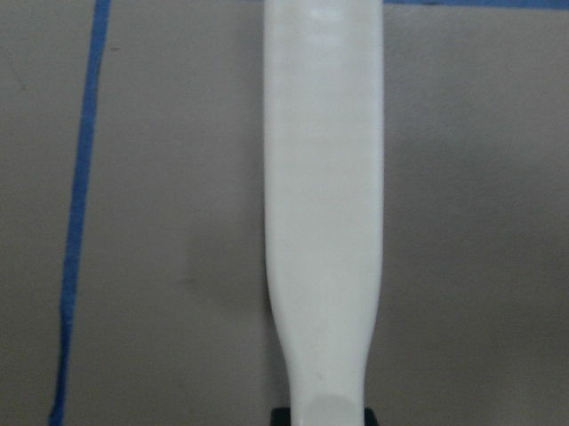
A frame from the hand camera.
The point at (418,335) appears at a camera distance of 9 inches.
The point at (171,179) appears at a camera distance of 10 inches.
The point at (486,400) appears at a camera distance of 9 inches.
